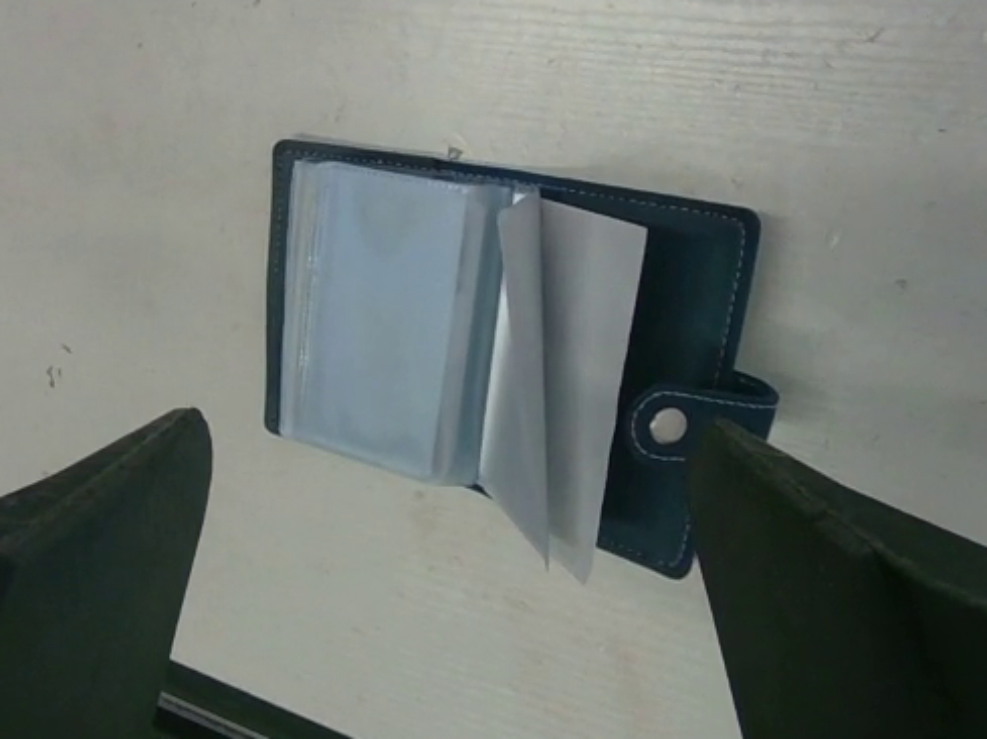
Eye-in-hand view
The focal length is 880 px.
Query: What's the left-right separation from the fingertips to the card holder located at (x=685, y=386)? No need to be exact.
Result: 6 cm to the right
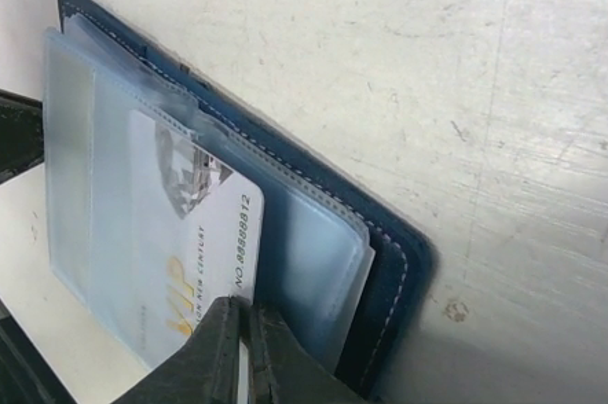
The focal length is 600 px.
Query: What's the left-right separation from the fingertips to the card holder located at (x=399, y=261)? No need to be exact.
Result: 3 cm to the right
